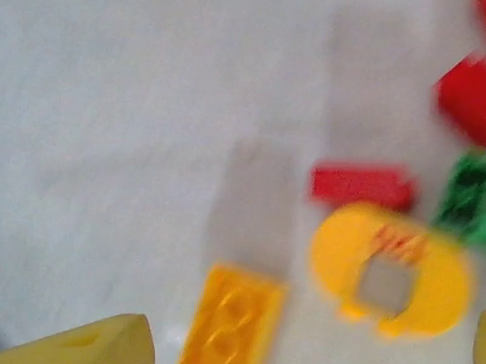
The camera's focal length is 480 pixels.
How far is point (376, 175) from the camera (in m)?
0.192
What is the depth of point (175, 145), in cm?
25.1
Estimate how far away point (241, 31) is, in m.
0.259
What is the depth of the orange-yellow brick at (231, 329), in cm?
21.0
